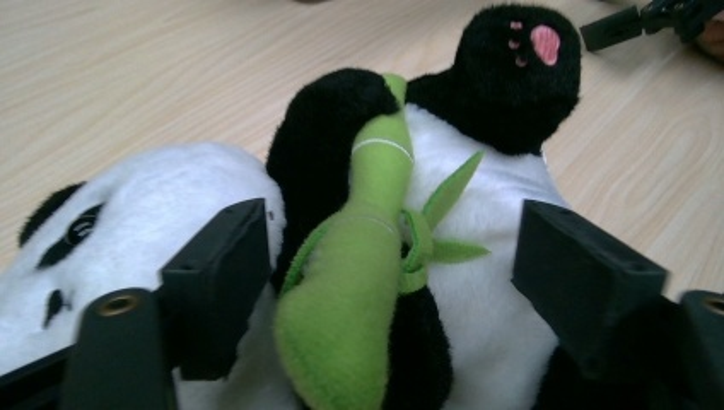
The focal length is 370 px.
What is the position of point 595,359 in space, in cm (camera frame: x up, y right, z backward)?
(-2.8, 4.3, -6.8)

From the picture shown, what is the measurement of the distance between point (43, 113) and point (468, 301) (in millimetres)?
309

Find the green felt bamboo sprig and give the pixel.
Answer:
(364, 257)

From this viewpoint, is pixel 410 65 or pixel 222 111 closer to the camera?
pixel 222 111

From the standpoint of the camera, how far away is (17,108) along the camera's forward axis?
0.261m

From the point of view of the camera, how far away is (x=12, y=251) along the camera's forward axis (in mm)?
205

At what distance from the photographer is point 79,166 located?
0.237 meters

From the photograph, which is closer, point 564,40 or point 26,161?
point 564,40

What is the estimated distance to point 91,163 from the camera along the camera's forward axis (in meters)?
0.238

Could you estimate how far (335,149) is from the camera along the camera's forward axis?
0.476 feet

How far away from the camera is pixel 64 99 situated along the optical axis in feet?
0.874

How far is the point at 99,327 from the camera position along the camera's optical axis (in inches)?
2.19

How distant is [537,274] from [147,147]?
0.251 meters

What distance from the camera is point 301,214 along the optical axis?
15.6cm

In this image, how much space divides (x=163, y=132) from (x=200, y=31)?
0.115 metres

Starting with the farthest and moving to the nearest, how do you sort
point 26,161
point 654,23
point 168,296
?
point 654,23 → point 26,161 → point 168,296

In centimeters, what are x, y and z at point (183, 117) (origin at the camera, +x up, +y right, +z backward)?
(6.3, -12.7, -26.3)

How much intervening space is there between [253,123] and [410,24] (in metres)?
0.175
